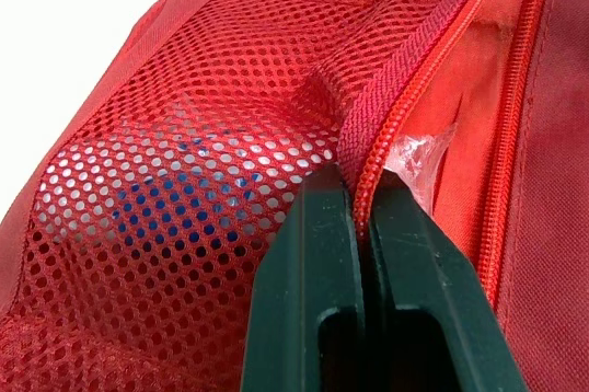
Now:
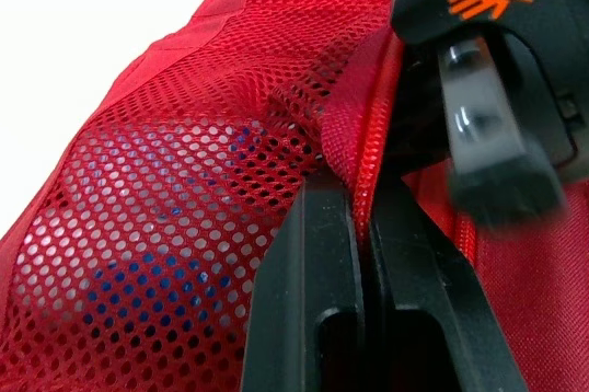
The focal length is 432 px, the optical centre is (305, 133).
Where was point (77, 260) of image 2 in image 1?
[96, 195]
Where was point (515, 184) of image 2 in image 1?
moved
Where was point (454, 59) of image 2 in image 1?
moved
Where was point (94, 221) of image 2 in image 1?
[114, 159]
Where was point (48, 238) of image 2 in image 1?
[69, 173]
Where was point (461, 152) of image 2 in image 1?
moved
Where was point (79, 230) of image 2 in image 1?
[99, 167]
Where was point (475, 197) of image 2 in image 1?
moved
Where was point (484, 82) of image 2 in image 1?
moved
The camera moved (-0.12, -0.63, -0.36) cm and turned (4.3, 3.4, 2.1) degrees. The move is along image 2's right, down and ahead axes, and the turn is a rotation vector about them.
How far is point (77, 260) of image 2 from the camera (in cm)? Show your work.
Match in image 1: (96, 195)
Lens distortion: small
Without the rotation = (96, 195) rotated by (-4.3, -3.4, -2.1) degrees = (63, 240)
Parallax in y = 240 - 260 = -20 px
Pixels from centre = 240 - 133 = 107 px
Depth = (focal length * move down - pixels from centre * move ahead) / parallax = (432 * (-0.63) - 107 * (-0.36)) / (-20) = (-272.16 - (-38.52)) / (-20) = -233.64 / (-20) = 11.7 cm
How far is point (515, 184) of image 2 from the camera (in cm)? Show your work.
Match in image 1: it moved, so can't triangulate
Depth by eye: about 6.8 cm
